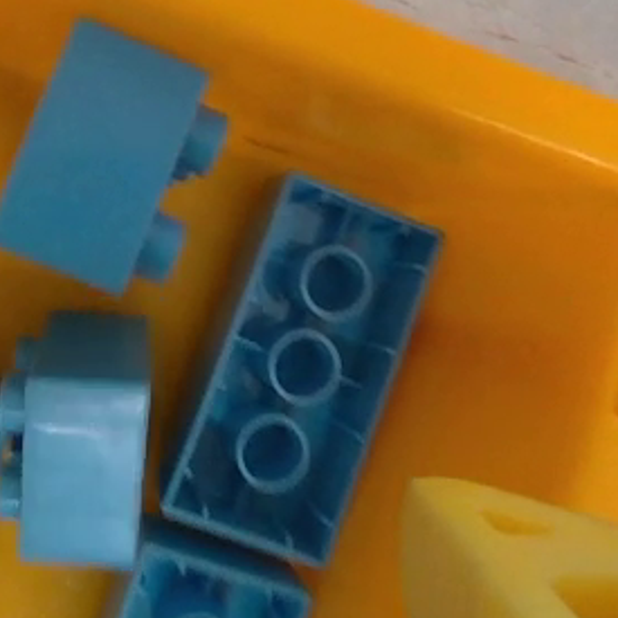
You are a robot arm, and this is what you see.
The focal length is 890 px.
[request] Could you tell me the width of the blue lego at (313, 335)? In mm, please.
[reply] 31 millimetres.
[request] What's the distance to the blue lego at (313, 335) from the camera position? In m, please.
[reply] 0.157 metres.
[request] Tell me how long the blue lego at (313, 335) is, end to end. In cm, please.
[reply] 6.2 centimetres.
